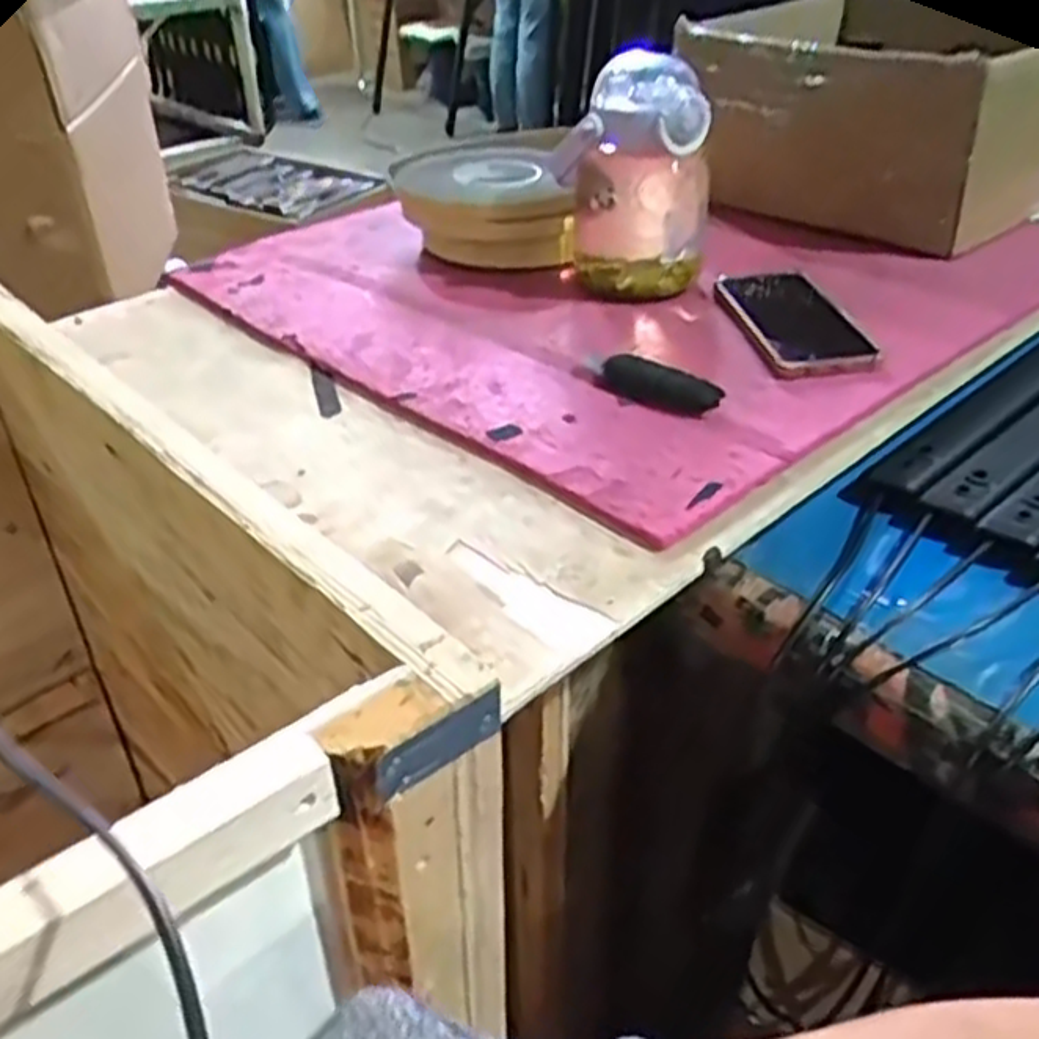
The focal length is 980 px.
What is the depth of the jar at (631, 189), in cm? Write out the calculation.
Opposite edges: (635, 48), (628, 299)
Real size ~ 19.6 cm
Size in the image = sqrt((635 - 628)**2 + (299 - 48)**2) = 251 px
Depth = focal length * real size / size in the image = 980 * 19.6 / 251 = 76.5 cm
